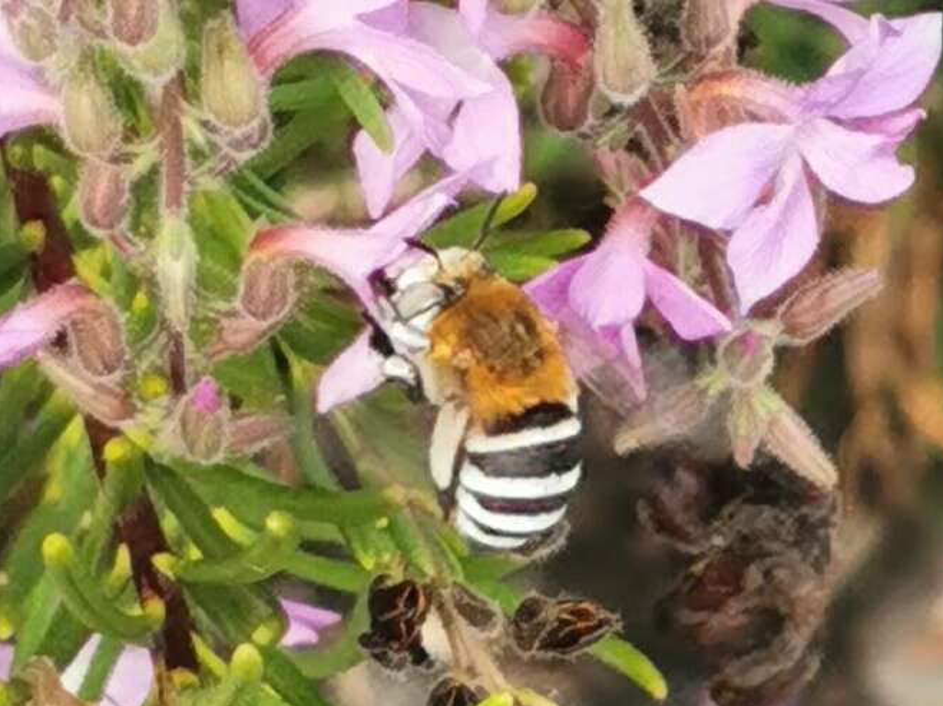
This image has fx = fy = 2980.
Operator: What depth would a depth sensor at the camera report for the flower petal at <723, 173>?
1. 112 millimetres 2. 62 millimetres 3. 202 millimetres
Robot: 1
Operator: Please verify whether the lens is less than 220 millimetres from the green leaf at <281, 497>.
1. Yes 2. No
Robot: 1
Operator: Need depth of point <715, 131> from the camera.
1. 113 millimetres 2. 33 millimetres 3. 61 millimetres
Robot: 1
Operator: Tell me the distance from the camera to the pink flower at <354, 274>.
1. 415 millimetres 2. 272 millimetres 3. 117 millimetres 4. 178 millimetres
Robot: 3
Operator: Please tell me the depth of the pink petal lobe at <776, 238> as seen from the camera.
1. 114 millimetres 2. 74 millimetres
Robot: 1
Operator: Find the depth of point <826, 152>.
1. 211 millimetres 2. 115 millimetres
Robot: 2
